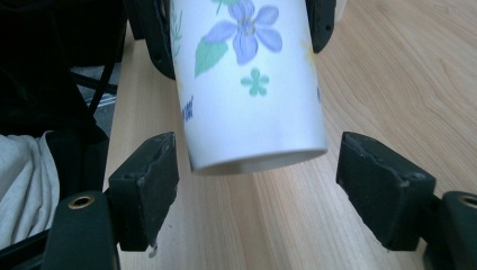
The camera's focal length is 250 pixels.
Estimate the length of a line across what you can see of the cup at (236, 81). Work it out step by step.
Real size ~ 5.3 cm
Edge pixels: (179, 91), (315, 69)
Size in pixels = sqrt((315 - 179)**2 + (91 - 69)**2) = 138 px
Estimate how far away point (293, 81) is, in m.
0.086
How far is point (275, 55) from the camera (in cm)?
8.5
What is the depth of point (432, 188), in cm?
6.5
